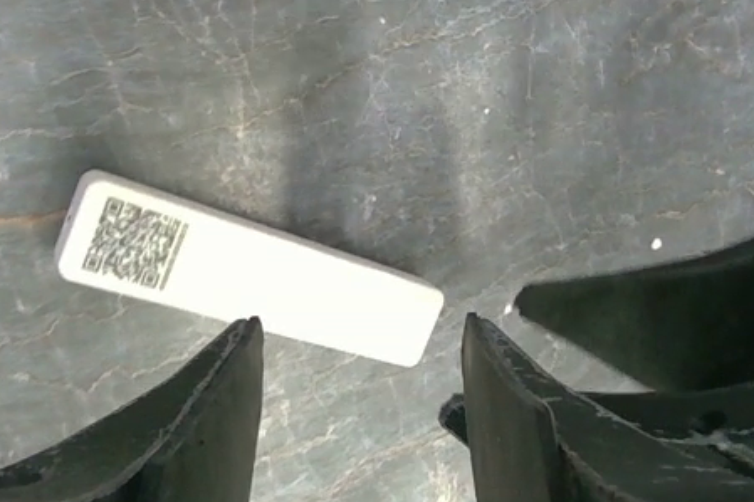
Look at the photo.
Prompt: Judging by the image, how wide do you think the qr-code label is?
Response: 2.6 cm

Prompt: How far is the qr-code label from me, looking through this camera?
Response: 24.0 cm

